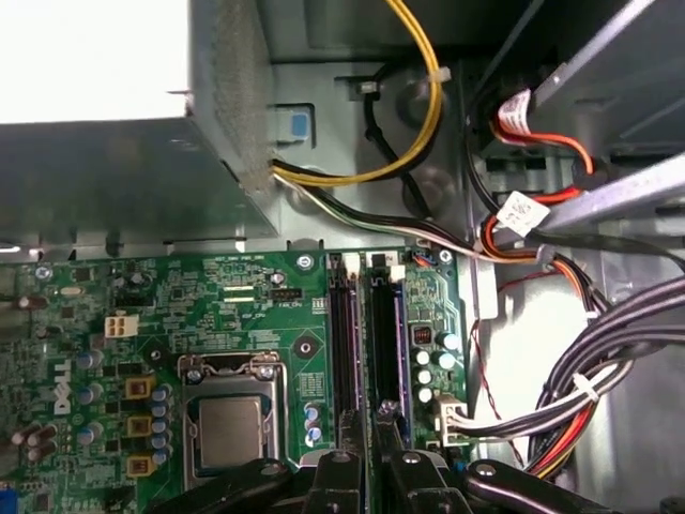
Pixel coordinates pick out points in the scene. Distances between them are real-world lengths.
Next, the distance between the spot at (x=651, y=110) and the spot at (x=466, y=39). Approximately 3.7 inches
Estimate the distance between the camera and the spot at (x=431, y=360). Approximately 8.3 inches
Find the depth of the spot at (x=466, y=39). Approximately 8.7 inches
is the spot at (x=611, y=111) closer than 10 inches to the camera Yes
Camera distance of the spot at (x=566, y=190)? Approximately 6.4 inches
Distance from camera: which is greater, the spot at (x=553, y=487) or the spot at (x=651, y=110)? The spot at (x=651, y=110)
Depth estimate for the spot at (x=271, y=107), please. Approximately 8.5 inches
How distant is the spot at (x=431, y=360) from the spot at (x=553, y=487)? Approximately 4.8 inches
